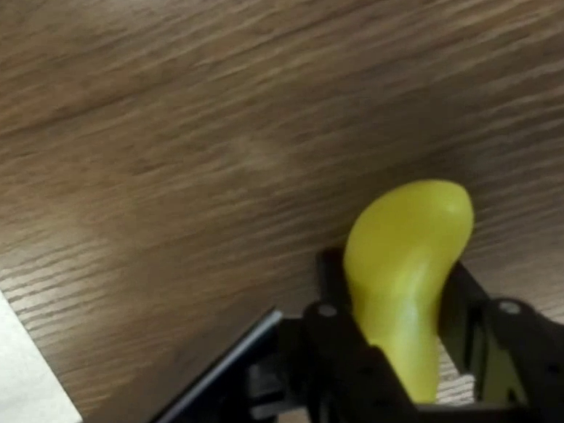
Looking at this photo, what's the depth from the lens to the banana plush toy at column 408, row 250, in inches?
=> 5.7 inches.
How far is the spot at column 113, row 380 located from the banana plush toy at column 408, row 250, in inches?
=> roughly 5.4 inches
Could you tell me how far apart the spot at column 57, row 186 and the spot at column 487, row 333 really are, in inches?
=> It comes to 5.7 inches.
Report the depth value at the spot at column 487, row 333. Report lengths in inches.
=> Roughly 4.6 inches.
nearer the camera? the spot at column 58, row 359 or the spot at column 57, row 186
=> The spot at column 57, row 186 is closest.
